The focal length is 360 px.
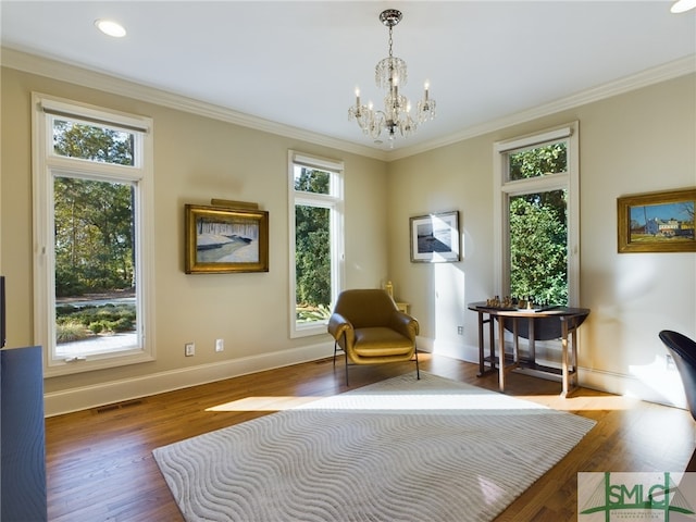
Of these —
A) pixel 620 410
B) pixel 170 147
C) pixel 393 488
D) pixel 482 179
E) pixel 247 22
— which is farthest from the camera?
pixel 482 179

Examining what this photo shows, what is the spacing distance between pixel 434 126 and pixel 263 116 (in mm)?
1942

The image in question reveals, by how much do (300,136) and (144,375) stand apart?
9.93ft

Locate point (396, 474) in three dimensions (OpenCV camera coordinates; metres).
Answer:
(0.27, 1.20, 2.04)

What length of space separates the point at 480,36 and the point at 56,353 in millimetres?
4004

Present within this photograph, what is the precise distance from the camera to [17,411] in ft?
3.64

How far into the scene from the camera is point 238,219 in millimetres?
3830

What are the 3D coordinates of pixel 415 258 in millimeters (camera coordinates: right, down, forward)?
(919, -37, 4922)

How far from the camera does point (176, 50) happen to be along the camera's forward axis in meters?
2.69

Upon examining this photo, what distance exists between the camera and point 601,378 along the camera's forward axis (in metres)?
3.31

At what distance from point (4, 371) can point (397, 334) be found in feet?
9.77

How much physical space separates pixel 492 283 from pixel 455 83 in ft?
7.05

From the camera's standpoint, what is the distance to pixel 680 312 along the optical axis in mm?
2898

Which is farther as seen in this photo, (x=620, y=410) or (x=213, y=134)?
(x=213, y=134)

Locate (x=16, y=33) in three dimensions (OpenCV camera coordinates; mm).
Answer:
(-2252, -1549, 2475)

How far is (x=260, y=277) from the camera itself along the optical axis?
404cm

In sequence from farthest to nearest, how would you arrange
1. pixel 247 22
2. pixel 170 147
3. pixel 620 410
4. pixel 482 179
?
pixel 482 179 → pixel 170 147 → pixel 620 410 → pixel 247 22

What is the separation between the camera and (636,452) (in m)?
2.22

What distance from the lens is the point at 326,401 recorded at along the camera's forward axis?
123 inches

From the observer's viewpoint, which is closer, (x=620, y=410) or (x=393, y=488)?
(x=393, y=488)

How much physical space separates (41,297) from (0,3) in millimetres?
1943

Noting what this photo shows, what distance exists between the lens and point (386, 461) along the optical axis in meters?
2.17

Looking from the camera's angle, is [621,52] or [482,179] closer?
[621,52]
